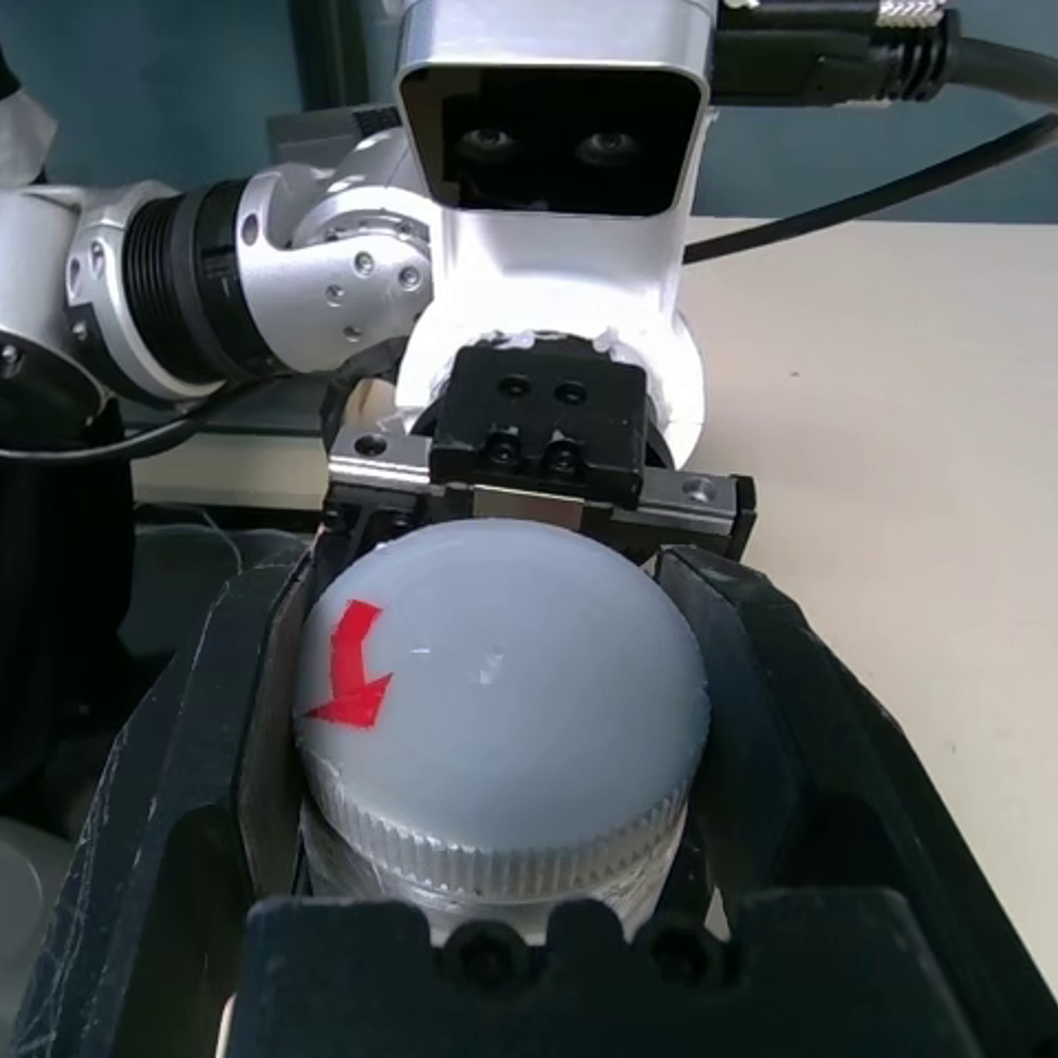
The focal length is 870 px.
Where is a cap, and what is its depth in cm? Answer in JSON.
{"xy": [501, 706], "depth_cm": 10.0}
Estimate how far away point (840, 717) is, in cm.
9.0
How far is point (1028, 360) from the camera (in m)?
0.487
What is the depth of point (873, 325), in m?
0.526
